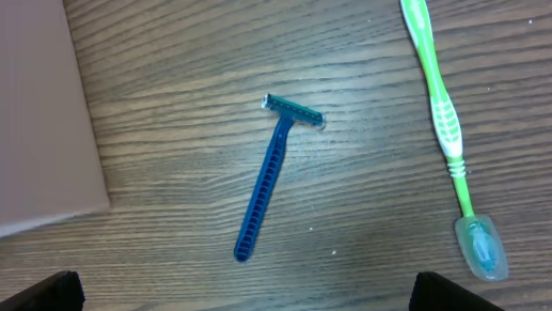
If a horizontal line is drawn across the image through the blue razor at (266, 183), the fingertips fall below it.
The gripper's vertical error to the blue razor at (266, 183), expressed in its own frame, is 4.0 centimeters down.
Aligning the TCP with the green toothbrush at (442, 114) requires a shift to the right.
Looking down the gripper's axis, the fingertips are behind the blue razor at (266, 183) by 14.3 centimeters.
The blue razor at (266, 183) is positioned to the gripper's right.
